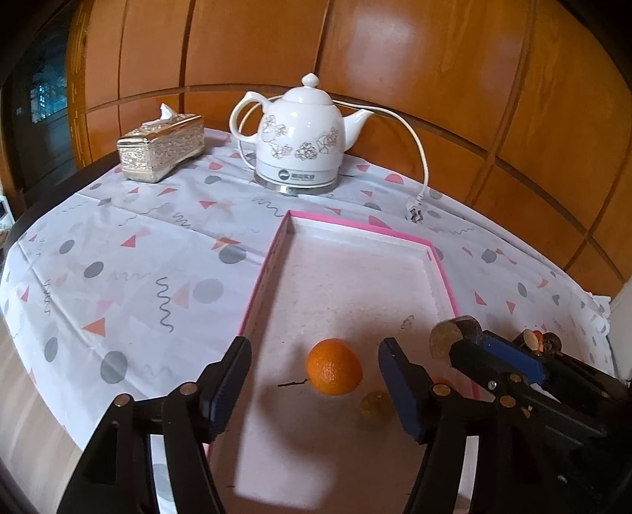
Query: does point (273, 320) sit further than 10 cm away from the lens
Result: yes
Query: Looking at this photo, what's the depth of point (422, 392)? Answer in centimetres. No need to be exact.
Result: around 7 cm
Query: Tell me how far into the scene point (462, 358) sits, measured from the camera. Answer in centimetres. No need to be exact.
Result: around 11 cm
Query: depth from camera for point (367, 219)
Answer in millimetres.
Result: around 321 mm
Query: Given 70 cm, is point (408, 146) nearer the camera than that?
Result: yes
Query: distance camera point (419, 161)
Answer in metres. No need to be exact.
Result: around 0.42 m
